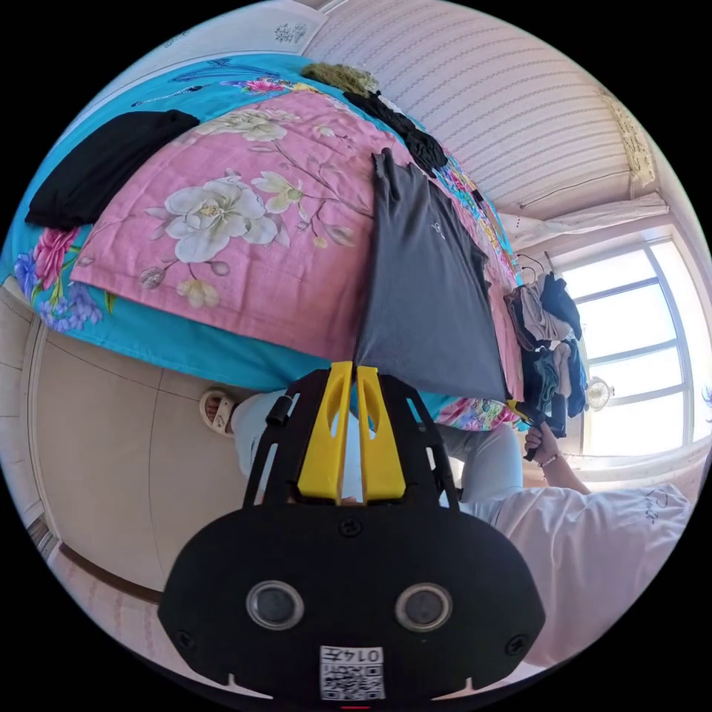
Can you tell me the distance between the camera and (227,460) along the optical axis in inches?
22.15

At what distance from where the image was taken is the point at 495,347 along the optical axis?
52.6 centimetres

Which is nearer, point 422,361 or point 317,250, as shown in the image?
point 317,250

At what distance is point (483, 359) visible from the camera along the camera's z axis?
0.459 meters

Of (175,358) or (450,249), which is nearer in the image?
(175,358)

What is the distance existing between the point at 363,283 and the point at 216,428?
1.950ft

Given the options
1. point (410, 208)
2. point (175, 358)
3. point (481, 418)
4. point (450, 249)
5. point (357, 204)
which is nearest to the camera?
point (175, 358)

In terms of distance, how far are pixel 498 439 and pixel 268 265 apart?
76.2cm

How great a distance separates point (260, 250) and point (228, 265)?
3.8 centimetres

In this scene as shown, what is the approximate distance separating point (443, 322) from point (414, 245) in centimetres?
15.7

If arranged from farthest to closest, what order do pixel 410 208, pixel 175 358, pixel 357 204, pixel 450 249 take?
1. pixel 450 249
2. pixel 410 208
3. pixel 357 204
4. pixel 175 358

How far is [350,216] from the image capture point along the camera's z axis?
0.879ft

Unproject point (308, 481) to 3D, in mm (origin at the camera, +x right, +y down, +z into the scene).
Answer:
(-17, 40, 61)

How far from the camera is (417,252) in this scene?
0.353 meters

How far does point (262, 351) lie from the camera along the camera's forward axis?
217 mm

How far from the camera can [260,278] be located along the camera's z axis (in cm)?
19.2

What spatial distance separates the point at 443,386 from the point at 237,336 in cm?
32.8

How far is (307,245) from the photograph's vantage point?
22.2 centimetres

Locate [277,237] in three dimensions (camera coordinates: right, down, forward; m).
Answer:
(-0.091, -0.139, 0.199)

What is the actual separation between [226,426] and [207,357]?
461 millimetres

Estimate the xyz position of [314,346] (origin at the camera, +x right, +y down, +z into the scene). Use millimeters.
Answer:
(-52, -18, 237)

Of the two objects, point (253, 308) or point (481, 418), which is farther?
point (481, 418)

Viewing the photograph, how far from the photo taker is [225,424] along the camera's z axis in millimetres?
539
